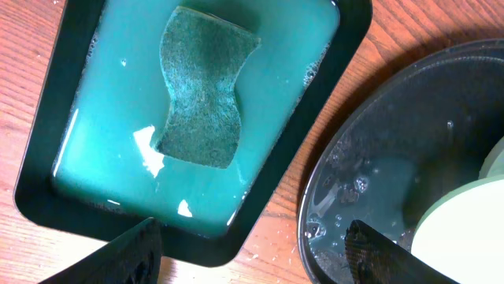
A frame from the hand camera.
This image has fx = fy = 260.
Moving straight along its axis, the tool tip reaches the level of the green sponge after 129 millimeters.
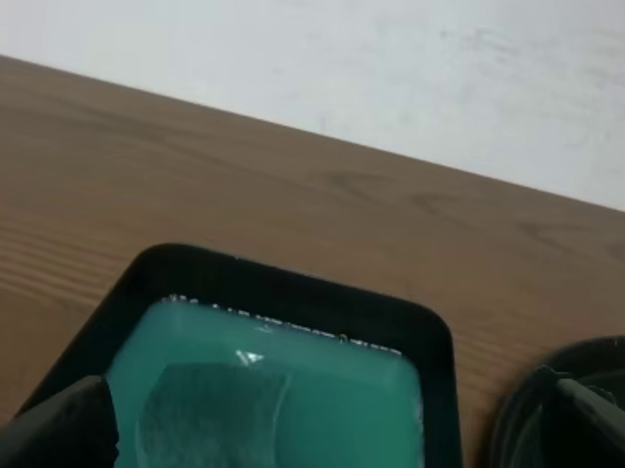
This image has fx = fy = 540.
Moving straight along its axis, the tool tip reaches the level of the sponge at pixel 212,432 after 99 millimeters.
